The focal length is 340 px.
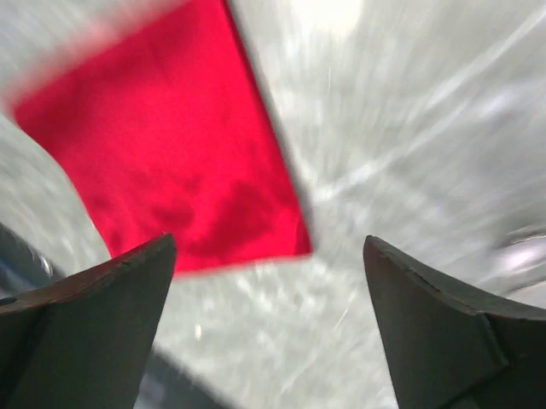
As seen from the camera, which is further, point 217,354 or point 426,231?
point 217,354

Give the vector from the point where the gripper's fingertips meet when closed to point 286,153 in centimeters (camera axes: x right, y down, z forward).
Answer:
(1.1, -5.8, 12.1)

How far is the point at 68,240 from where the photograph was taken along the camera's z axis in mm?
398

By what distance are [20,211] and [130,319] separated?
15.84 inches

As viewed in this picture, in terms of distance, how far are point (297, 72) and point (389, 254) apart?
171 mm

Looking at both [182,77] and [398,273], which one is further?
[182,77]

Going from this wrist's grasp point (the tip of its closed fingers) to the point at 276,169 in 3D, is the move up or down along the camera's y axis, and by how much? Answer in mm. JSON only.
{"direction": "up", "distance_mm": 45}

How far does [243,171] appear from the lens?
11.29 inches

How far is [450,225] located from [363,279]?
0.279ft

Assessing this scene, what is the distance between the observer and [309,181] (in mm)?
273

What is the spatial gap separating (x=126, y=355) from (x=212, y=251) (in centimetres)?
22.7

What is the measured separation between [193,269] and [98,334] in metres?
0.264

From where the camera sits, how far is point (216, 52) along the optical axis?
0.830 ft

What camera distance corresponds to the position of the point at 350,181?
0.263 m

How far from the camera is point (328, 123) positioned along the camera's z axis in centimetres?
25.1

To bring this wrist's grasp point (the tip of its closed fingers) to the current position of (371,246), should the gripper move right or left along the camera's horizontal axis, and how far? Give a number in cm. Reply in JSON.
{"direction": "right", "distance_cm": 4.3}

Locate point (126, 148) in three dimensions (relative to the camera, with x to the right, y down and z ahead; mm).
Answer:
(-144, -51, 315)

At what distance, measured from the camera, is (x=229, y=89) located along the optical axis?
0.860 feet

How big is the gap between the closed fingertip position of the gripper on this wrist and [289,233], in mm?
148

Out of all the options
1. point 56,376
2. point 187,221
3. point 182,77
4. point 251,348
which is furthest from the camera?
point 251,348

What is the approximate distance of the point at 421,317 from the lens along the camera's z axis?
0.291ft

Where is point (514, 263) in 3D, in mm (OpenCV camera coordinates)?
(175, 46, 248)

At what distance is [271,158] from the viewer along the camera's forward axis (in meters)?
0.274

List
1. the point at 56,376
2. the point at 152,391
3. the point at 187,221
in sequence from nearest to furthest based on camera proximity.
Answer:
the point at 56,376
the point at 187,221
the point at 152,391

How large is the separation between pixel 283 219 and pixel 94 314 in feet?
0.699

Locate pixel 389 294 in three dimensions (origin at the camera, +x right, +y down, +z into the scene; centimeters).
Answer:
(3.8, 3.1, 11.4)

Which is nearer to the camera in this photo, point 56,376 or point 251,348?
point 56,376
